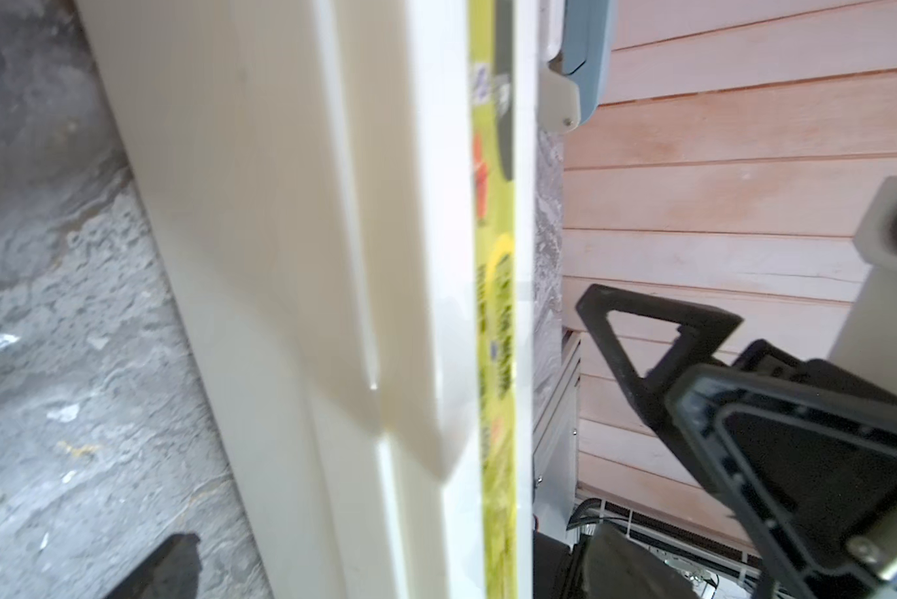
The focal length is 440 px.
### Relative to the hand, does the yellow-green label at pixel (491, 8) fall on the left or right?
right

### Determine if the end effector, advanced 60mm along its pointing direction, would still be short of the yellow-green label at pixel (491, 8). (Y/N)
N

### Tell me whether the yellow-green label at pixel (491, 8) is above or below the gripper axis in the wrist view, and how far. Measure in millimetres. Number only. Count down as positive.
-96

